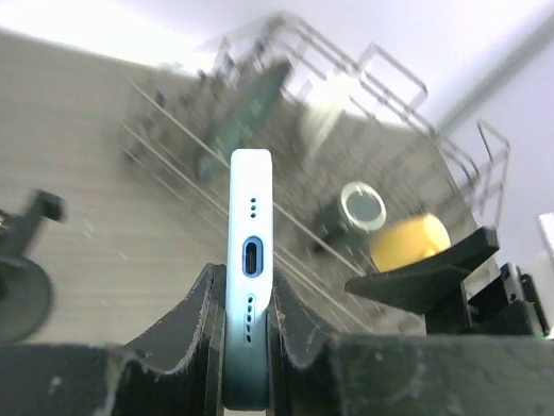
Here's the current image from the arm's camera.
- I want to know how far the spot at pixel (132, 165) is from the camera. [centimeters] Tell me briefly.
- Close to 64.3 cm.
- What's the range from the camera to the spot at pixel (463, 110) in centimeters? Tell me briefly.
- It's roughly 112.1 cm from the lens.
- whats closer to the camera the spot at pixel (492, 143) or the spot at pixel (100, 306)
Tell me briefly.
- Should be the spot at pixel (100, 306).
